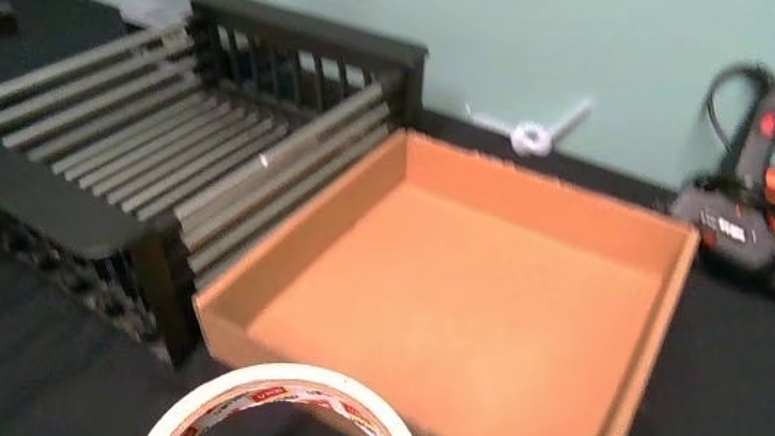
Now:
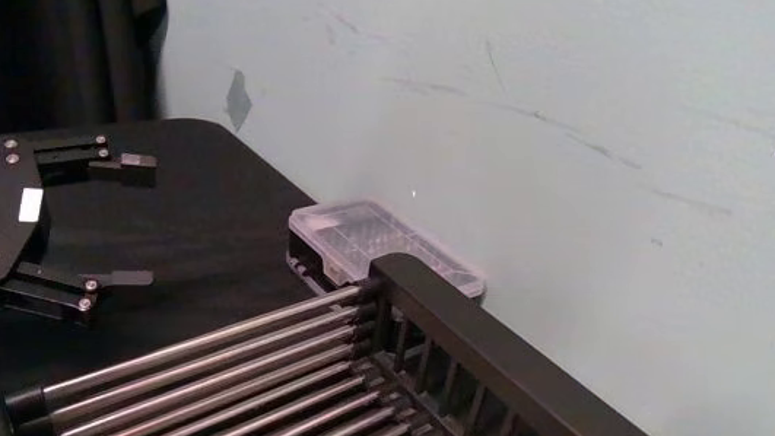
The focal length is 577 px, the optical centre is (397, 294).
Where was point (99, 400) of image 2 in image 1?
[6, 115]
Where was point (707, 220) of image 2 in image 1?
out of view
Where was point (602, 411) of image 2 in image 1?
[370, 34]
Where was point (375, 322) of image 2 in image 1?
[212, 53]
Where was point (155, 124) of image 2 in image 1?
out of view
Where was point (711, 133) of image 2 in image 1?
out of view
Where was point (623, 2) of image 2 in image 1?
out of view
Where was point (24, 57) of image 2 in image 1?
out of view
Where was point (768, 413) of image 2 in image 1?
[487, 18]
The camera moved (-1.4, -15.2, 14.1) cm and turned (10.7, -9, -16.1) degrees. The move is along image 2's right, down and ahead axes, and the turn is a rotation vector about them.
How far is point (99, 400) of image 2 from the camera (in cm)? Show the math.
In image 1: (6, 115)
Lens distortion: small
Without the rotation = (6, 115) rotated by (-10.7, 9, 16.1) degrees = (182, 160)
Disparity in y = 160 - 400 = -240 px
Pixels from centre = 160 - 294 = -134 px
Depth = (focal length * move down - pixels from centre * move ahead) / disparity = (577 * (-15.2) - (-134) * 14.1) / (-240) = (-8770.4 - (-1889.4)) / (-240) = -6881 / (-240) = 28.7 cm
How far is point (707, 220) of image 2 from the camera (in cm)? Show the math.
In image 1: out of view, so can't triangulate
Depth by eye ≈ 29.3 cm
